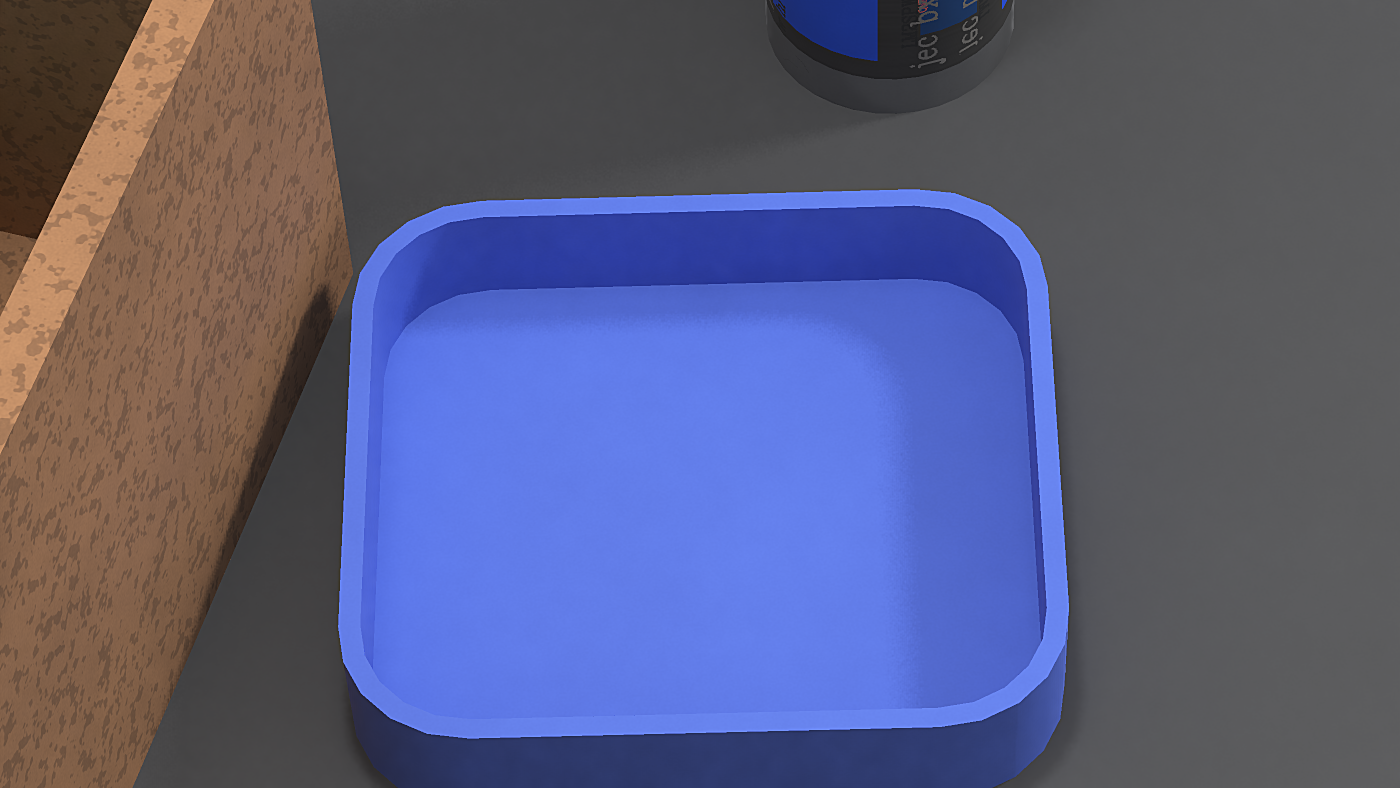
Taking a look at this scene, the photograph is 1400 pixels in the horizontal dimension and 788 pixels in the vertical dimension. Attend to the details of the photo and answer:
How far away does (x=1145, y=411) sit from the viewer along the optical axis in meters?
1.20

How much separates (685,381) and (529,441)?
0.04 metres

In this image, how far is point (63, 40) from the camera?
1.17 metres

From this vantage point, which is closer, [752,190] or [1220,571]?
[1220,571]

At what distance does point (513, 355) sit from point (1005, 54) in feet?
0.56

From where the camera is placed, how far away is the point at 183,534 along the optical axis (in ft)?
3.74

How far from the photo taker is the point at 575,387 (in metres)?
1.21

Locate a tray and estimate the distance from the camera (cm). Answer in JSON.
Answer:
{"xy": [704, 495], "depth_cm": 118.7}

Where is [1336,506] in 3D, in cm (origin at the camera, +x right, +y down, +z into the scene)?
(16.4, 2.9, 118.3)

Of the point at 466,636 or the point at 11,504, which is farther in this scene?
the point at 466,636

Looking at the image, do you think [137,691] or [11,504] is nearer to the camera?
[11,504]

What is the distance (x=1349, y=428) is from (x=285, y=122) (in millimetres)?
288

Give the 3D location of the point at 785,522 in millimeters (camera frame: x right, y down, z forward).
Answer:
(22, 33, 1182)

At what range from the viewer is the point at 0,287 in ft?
4.05

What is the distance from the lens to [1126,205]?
4.075ft

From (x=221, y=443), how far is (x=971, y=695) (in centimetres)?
19.9

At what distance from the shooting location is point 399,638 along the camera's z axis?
116.5 centimetres

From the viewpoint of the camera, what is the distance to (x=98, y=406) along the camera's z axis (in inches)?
41.53
